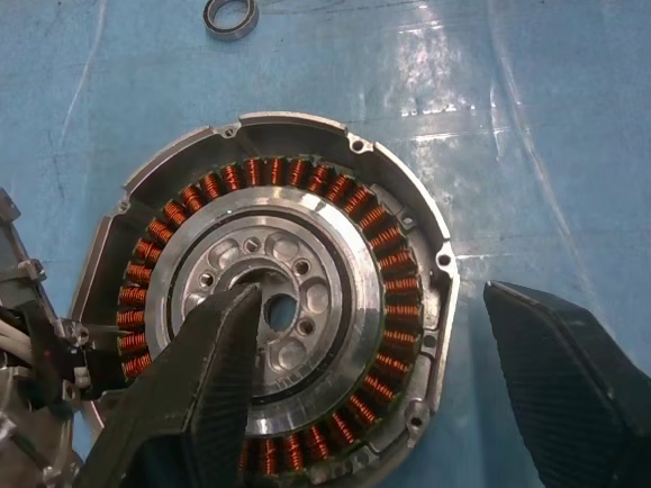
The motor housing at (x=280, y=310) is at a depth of 12 cm.
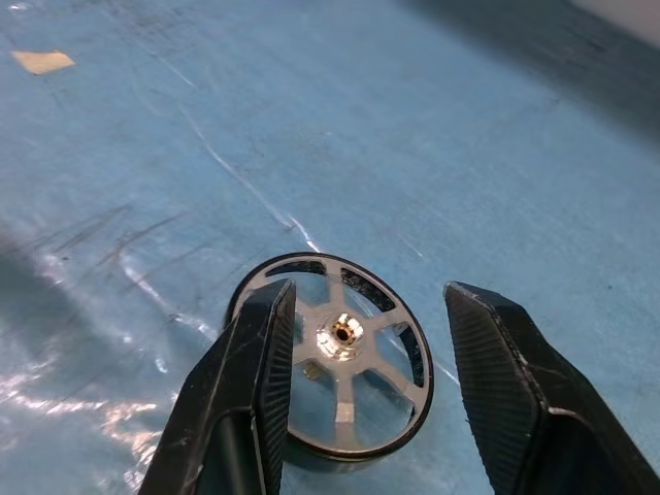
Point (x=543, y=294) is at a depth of 22 cm.
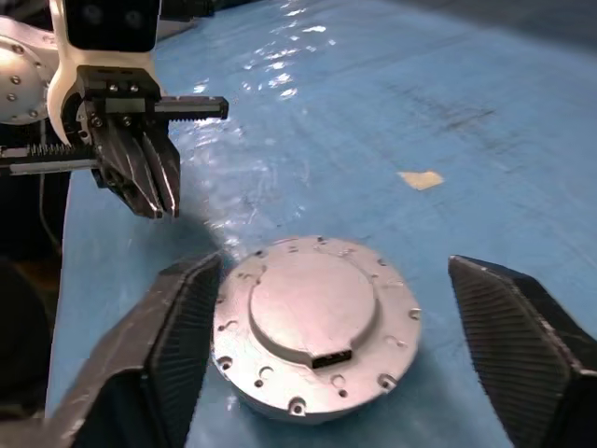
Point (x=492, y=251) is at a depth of 22 cm.
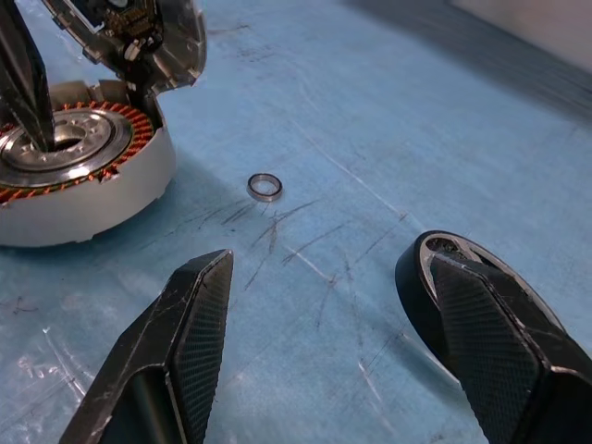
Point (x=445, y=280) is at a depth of 10 cm.
